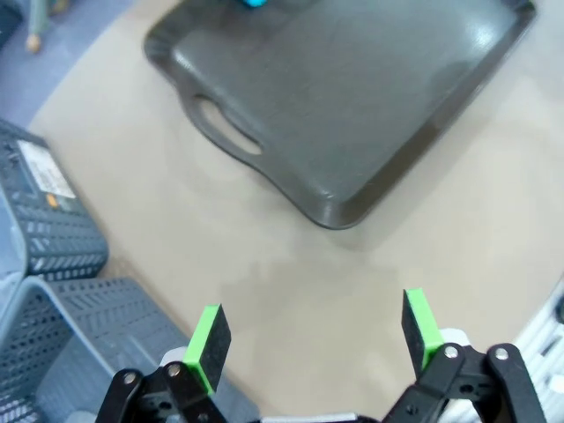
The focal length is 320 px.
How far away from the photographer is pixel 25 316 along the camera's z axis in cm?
18.6

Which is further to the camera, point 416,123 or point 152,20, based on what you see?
point 152,20

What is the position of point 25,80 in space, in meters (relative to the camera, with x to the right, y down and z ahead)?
(-1.621, -0.852, 1.393)

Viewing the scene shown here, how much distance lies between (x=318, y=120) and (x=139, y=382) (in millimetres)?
251

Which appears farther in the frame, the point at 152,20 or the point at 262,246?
the point at 152,20

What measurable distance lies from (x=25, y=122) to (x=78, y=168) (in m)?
1.742

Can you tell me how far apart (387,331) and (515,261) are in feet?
0.496

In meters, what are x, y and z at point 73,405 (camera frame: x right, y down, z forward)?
(-0.266, 0.238, 0.288)

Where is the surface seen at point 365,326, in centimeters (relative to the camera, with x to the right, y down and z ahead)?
(7.3, 10.0, 27.4)

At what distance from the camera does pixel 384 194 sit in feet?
0.803

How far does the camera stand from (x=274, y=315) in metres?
0.282

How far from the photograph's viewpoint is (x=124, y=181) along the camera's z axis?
300mm

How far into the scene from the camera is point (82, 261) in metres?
0.250

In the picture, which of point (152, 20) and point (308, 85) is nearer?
point (308, 85)

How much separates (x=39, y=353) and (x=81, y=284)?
14.6 cm

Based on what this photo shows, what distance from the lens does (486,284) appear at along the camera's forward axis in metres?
0.265

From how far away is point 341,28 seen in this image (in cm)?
28.0

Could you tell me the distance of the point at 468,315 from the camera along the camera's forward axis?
0.265 m

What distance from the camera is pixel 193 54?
0.295 metres

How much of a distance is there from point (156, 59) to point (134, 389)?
29.8 cm

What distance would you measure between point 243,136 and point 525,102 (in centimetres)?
30.7
